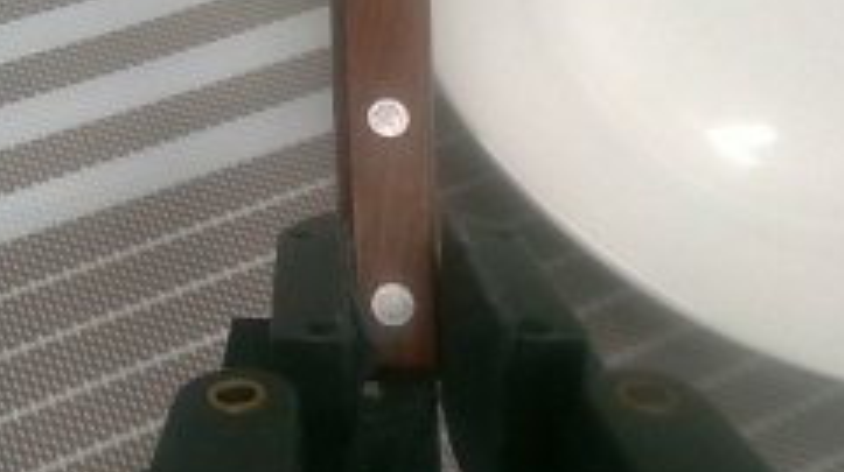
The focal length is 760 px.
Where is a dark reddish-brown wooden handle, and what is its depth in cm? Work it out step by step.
Pixel: (400, 190)
Edge pixels: (338, 111), (433, 108)
Size in the image = √((433 − 338)² + (111 − 108)²) = 95 px
True size ≈ 1.3 cm
Distance = focal length × true size / size in the image = 760 × 1.3 / 95 = 10.4 cm
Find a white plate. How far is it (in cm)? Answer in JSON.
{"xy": [744, 29], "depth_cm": 19.7}
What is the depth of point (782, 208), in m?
0.176
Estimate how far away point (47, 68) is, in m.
0.185
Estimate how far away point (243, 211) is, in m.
0.176
